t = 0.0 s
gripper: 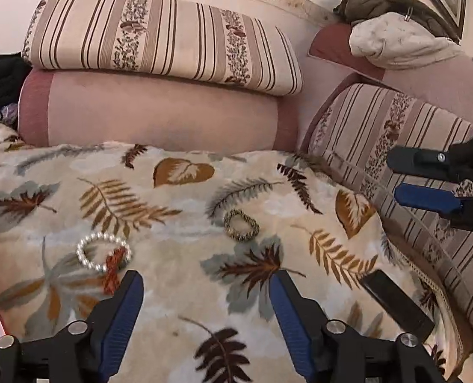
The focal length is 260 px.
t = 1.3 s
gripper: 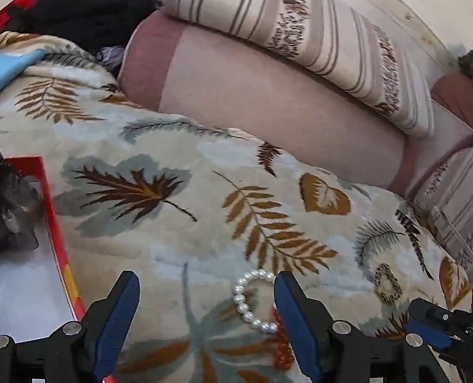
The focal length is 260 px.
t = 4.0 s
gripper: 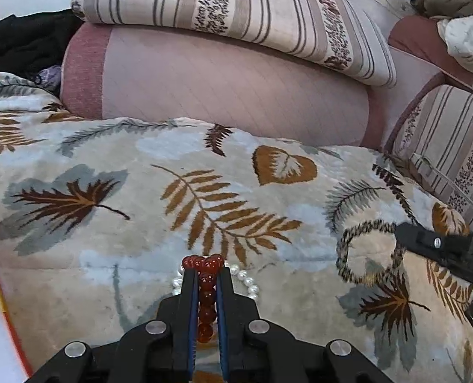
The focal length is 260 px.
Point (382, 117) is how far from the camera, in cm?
64.4 cm
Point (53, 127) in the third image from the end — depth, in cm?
50.2 cm
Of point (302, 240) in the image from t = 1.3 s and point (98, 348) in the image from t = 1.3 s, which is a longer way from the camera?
point (302, 240) in the image from t = 1.3 s
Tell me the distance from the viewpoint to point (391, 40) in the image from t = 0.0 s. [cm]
52.9 cm
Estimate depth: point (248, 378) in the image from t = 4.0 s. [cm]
6.2 cm
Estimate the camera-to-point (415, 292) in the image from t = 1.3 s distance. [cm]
33.9 cm
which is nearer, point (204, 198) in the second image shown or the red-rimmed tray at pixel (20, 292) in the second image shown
the red-rimmed tray at pixel (20, 292) in the second image shown
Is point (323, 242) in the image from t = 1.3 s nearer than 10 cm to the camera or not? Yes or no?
no
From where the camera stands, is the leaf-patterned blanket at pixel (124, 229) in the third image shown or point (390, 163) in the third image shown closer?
the leaf-patterned blanket at pixel (124, 229) in the third image shown
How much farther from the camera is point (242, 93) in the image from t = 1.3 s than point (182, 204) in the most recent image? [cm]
21.1 cm
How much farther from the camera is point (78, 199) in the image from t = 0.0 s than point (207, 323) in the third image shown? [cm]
24.6 cm
